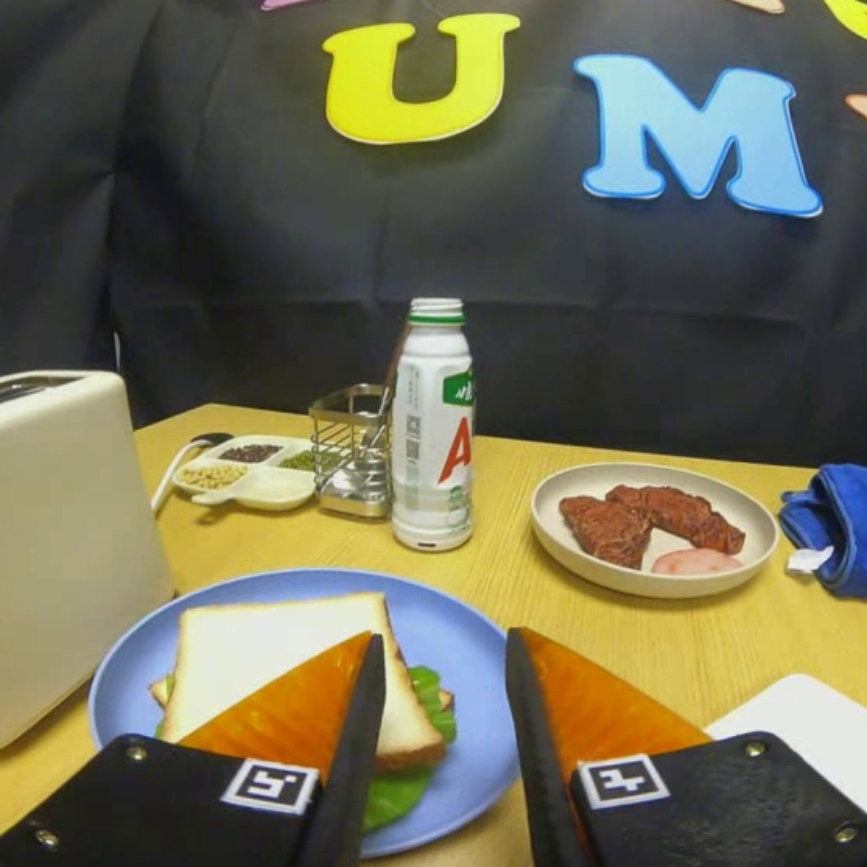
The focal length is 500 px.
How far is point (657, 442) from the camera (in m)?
0.65
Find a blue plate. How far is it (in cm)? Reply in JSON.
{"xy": [453, 640], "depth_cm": 25.0}
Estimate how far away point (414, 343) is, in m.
0.34
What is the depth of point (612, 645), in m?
0.26
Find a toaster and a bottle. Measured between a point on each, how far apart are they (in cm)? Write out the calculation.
Toaster: at (24, 458), depth ≈ 15.1 cm
Bottle: at (431, 419), depth ≈ 34.3 cm
Gap across the image ≈ 16.6 cm
Depth gap = 34.3 - 15.1 = 19.2 cm
Straight-line distance = sqrt(gap across the image^2 + depth gap^2) = sqrt(16.6^2 + 19.2^2) = 25.4 cm
